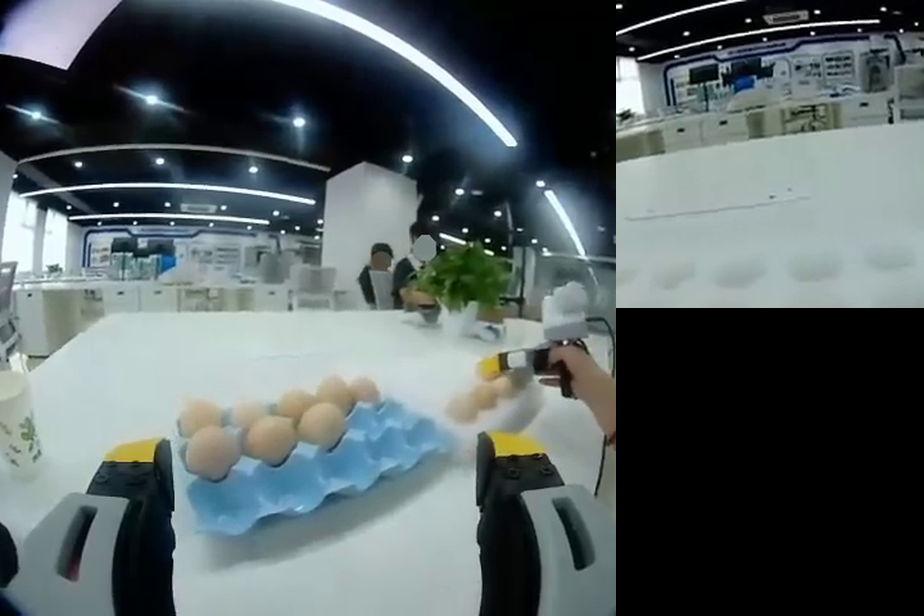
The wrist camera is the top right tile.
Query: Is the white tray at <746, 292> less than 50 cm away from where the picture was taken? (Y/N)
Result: Y
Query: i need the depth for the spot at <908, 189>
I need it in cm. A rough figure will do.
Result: 40 cm or so.
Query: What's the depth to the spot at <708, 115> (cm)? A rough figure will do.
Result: About 276 cm from the camera.
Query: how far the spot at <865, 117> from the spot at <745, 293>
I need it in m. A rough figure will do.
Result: Roughly 2.58 m in a straight line.
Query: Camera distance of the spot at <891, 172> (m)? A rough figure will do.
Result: Around 0.49 m.
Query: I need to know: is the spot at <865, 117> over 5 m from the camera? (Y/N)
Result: N
